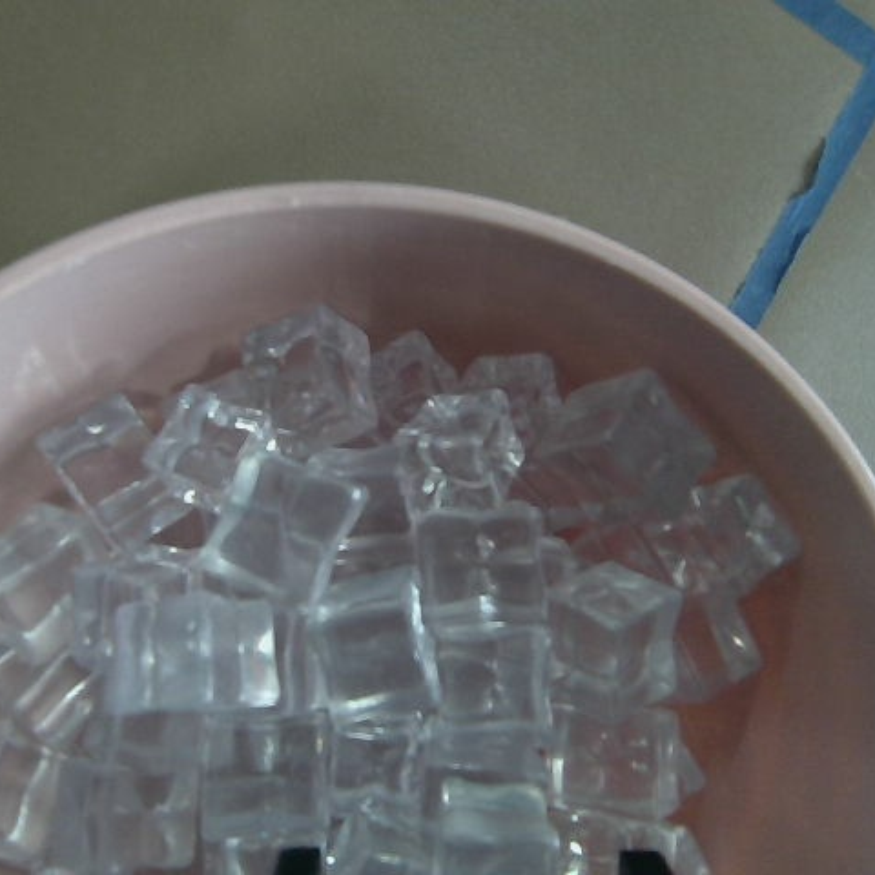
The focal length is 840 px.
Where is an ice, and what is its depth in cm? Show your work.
Pixel: (13, 578)
Opposite edges: (6, 531), (70, 632)
Span in pixels = √((70 - 6)² + (632 - 531)²) = 120 px
Actual span ≈ 2.5 cm
Depth = focal length · actual span / span in pixels = 840 · 2.5 / 120 = 17.5 cm
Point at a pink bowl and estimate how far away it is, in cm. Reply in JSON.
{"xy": [826, 751], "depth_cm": 16.5}
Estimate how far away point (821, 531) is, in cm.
15.1
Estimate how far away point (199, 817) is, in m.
0.176
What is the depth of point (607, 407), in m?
0.164
